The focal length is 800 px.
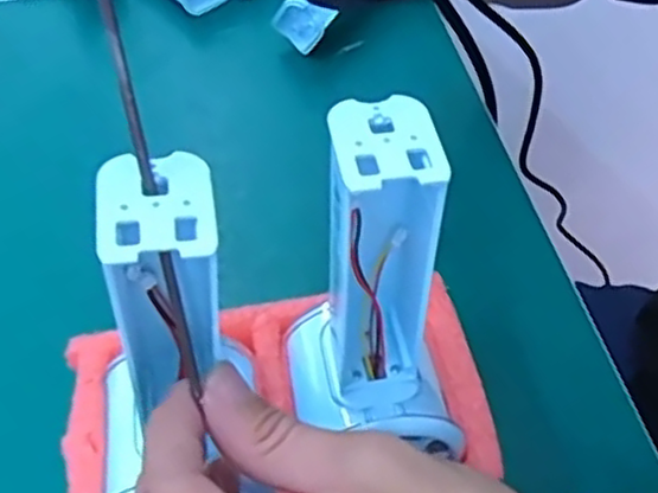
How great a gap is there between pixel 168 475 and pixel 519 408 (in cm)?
18.0

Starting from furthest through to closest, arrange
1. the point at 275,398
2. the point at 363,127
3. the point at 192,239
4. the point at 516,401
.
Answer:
the point at 516,401, the point at 275,398, the point at 363,127, the point at 192,239

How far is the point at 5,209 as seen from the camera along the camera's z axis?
444 mm

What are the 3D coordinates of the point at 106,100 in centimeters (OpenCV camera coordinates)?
(-13.4, -8.8, 49.1)

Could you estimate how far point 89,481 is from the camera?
269 millimetres

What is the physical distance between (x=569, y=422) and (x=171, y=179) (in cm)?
20.9

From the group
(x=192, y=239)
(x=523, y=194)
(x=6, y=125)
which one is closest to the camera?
(x=192, y=239)

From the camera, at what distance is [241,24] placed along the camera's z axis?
518 millimetres

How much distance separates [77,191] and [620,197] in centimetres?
51.0

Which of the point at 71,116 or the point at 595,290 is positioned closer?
the point at 71,116

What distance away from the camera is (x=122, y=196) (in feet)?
0.60

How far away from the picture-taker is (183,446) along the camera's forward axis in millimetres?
198

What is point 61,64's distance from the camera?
0.50 m

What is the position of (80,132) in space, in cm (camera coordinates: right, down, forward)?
(-14.6, -6.7, 48.0)

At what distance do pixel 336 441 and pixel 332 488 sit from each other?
0.46 inches

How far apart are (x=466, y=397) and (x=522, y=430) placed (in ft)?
0.17

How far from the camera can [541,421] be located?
1.056ft

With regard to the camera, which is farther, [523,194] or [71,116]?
[71,116]

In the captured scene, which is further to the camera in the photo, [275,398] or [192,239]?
[275,398]

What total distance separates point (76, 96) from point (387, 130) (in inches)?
13.19

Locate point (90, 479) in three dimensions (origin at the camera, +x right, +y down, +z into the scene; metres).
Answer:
(-0.079, 0.078, 0.270)

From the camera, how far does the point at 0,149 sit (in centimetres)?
45.3

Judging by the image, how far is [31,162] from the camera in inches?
18.20
